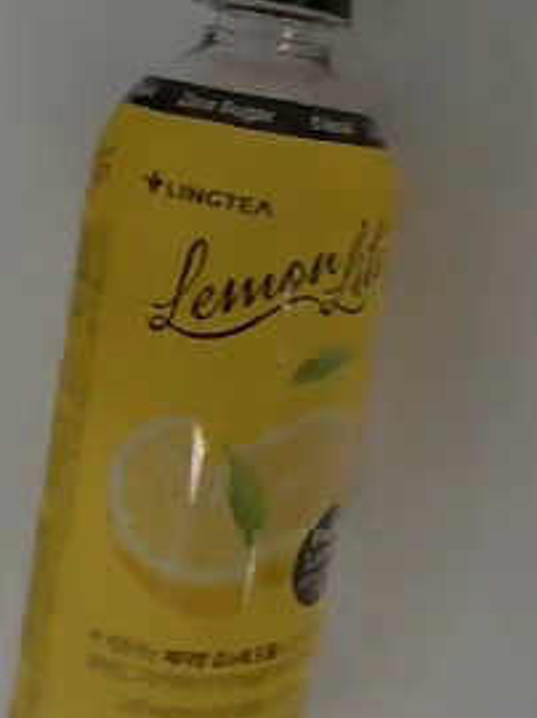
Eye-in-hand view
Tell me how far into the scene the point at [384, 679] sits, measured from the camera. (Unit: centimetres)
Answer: Approximately 26.2 centimetres.
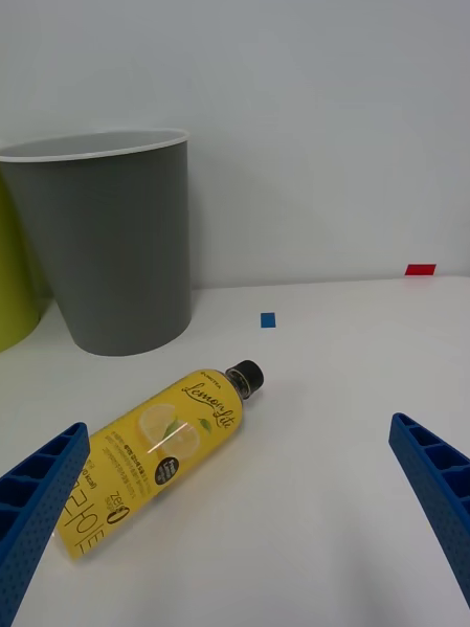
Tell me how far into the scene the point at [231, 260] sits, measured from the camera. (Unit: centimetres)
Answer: Approximately 62.8 centimetres.
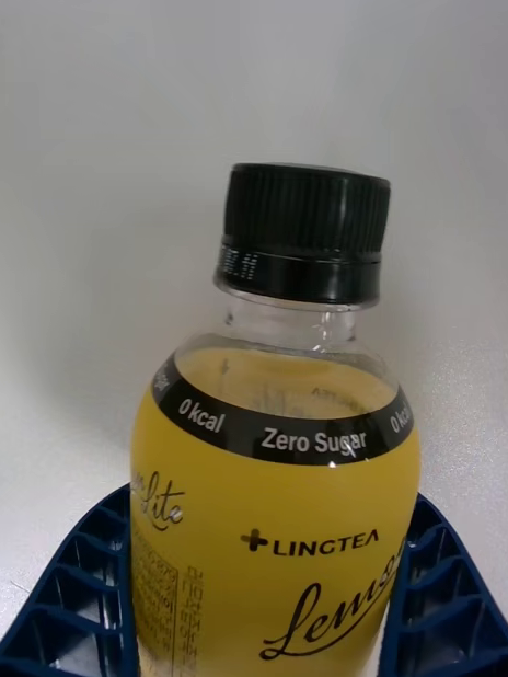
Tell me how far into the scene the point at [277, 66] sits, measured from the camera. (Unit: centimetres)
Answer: Approximately 10.4 centimetres.
